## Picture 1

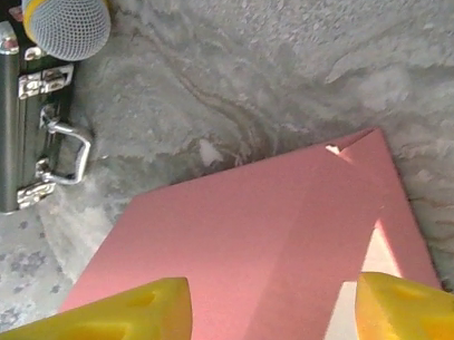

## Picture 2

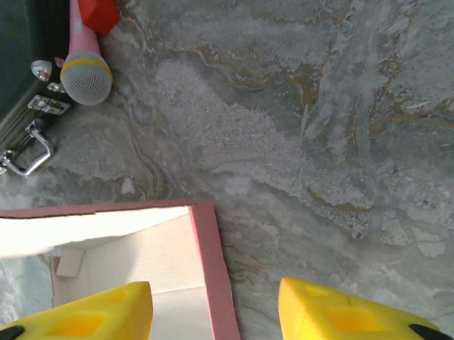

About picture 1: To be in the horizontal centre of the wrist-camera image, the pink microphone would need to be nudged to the right.
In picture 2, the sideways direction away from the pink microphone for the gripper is right.
